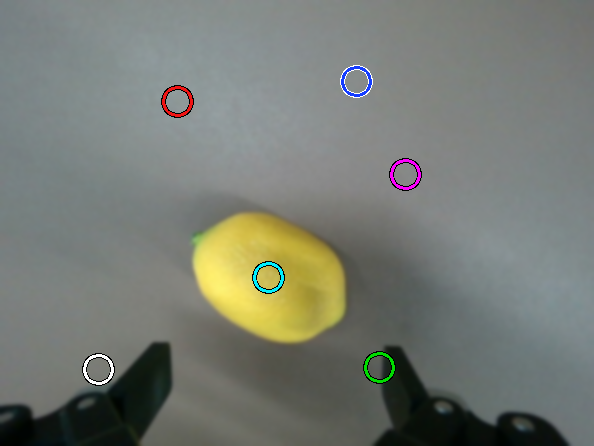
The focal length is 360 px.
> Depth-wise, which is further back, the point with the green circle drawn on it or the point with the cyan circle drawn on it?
It's the point with the green circle drawn on it.
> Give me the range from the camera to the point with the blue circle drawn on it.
Close to 219 mm.
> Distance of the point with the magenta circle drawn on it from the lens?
The point with the magenta circle drawn on it sits about 226 mm away.
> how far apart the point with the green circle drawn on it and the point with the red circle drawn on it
214 mm or so.
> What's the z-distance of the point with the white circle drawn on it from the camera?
Roughly 238 mm from the viewpoint.
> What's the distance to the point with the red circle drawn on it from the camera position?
Depth: 220 mm.
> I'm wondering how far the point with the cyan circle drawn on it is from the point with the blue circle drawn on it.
Estimated: 131 mm.
